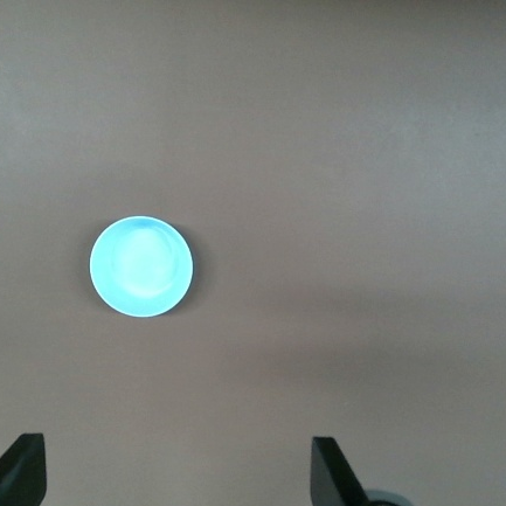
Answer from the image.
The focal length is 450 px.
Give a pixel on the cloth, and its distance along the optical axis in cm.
not in view
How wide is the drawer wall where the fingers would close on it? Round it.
not found
